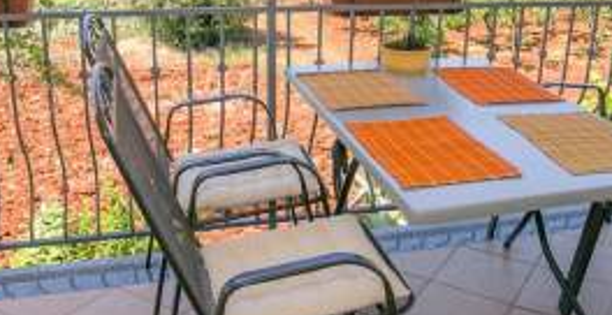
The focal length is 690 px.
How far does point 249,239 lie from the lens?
1.99 metres

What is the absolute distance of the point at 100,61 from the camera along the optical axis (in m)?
1.77

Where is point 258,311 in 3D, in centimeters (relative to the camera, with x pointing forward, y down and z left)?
(162, 35, 10)

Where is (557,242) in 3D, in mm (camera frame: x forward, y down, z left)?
(2991, 373, -1114)

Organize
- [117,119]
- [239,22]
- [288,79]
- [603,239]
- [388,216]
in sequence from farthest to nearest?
[239,22]
[388,216]
[603,239]
[288,79]
[117,119]

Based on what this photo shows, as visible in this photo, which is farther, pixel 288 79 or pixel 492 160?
pixel 288 79

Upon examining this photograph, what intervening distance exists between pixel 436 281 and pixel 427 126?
865 mm

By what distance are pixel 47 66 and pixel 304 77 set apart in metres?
0.87

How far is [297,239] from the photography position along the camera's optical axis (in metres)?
1.93

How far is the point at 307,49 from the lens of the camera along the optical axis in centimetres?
1996

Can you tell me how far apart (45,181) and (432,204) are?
8.32 m

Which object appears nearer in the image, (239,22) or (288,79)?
(288,79)

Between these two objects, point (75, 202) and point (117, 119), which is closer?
point (117, 119)

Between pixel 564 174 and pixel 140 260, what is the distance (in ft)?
5.74

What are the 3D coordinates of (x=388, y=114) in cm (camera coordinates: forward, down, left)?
(215, -14, -26)

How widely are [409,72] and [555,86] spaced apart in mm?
779

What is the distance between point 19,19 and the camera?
103 inches

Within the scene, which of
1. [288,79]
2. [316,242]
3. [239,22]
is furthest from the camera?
[239,22]

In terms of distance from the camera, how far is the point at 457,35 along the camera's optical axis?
20158 mm

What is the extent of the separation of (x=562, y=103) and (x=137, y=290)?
5.52ft

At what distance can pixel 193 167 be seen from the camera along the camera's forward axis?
2.28 meters

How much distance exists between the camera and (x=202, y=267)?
6.06ft

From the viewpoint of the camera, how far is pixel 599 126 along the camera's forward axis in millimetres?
2086
